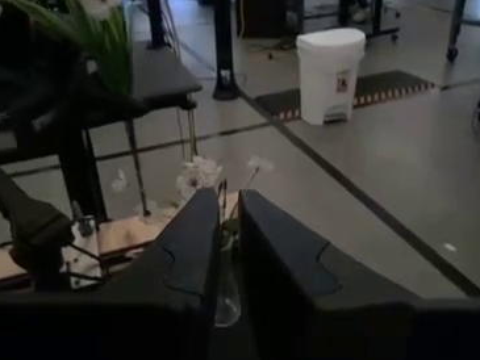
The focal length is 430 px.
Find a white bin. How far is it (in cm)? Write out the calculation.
Location: (330, 50)
Opposite edges: (331, 30), (331, 120)
Size in pixels = 120 - 30 = 90 px
Physical size ≈ 62.2 cm
Depth = focal length · physical size / size in pixels = 430 · 62.2 / 90 = 297.2 cm
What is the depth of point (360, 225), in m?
2.06
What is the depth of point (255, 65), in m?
4.29
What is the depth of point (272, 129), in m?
3.04
